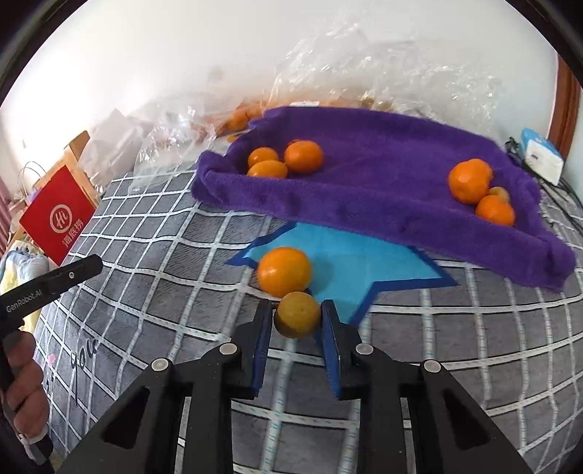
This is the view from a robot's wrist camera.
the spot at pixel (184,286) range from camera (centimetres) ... 16.3
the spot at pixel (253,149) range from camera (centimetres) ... 24.8
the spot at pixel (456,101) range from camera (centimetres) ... 26.3
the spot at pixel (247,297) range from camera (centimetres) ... 14.7
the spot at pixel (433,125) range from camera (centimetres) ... 24.2
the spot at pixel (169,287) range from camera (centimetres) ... 16.2
